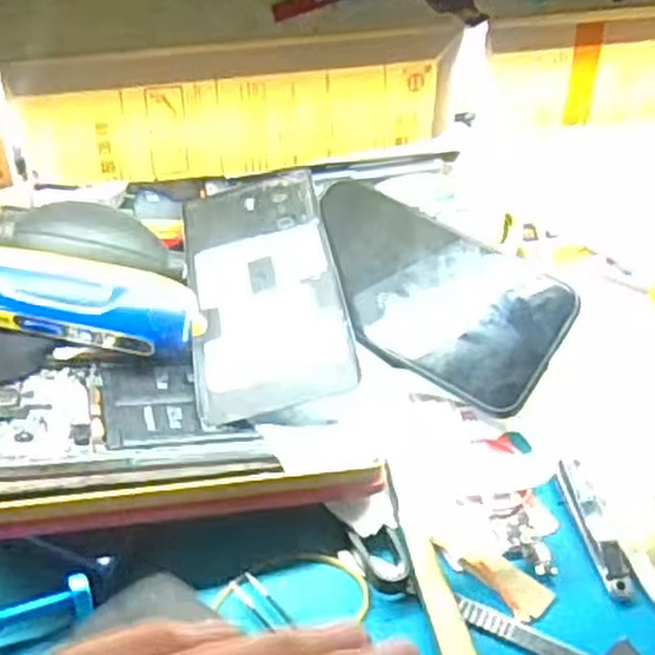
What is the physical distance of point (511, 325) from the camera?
1.349 ft

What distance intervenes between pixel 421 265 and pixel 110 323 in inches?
6.17

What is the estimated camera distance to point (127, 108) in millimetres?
294

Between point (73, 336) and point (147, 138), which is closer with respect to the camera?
point (147, 138)

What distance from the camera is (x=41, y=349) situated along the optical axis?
1.307ft

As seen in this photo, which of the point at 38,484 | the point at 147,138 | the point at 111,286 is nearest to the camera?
the point at 147,138

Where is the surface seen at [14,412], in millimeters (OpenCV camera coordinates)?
(-133, 36, 367)

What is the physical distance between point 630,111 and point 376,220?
14.0 cm

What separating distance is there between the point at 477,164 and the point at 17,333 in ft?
0.841

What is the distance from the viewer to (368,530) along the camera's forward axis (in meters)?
0.361

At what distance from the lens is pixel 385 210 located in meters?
0.451

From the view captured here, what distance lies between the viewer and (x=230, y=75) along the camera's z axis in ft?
0.987

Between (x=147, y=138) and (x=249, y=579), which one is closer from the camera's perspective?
(x=147, y=138)

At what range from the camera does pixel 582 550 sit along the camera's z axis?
367mm

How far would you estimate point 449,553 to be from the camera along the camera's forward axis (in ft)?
1.185

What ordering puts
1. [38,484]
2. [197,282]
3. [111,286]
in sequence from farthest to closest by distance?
[197,282], [111,286], [38,484]

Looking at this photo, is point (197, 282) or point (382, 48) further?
point (197, 282)

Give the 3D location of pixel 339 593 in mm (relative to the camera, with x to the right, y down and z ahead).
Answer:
(5, 106, 348)

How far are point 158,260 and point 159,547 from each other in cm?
14.9

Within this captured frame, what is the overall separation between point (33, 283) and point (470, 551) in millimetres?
221

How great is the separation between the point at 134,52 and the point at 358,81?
8.0 cm

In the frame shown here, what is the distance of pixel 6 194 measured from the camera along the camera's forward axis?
436mm

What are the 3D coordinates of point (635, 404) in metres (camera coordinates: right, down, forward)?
(0.149, 0.037, 0.423)
